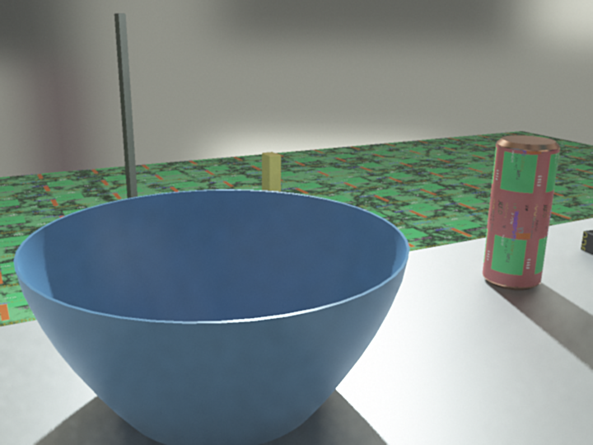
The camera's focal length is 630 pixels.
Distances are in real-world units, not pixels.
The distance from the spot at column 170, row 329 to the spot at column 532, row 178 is 37.7 centimetres.
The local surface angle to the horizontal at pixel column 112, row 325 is 81 deg.
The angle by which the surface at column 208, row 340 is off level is 81 deg.
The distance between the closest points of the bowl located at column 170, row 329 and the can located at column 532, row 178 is 17.2 centimetres.
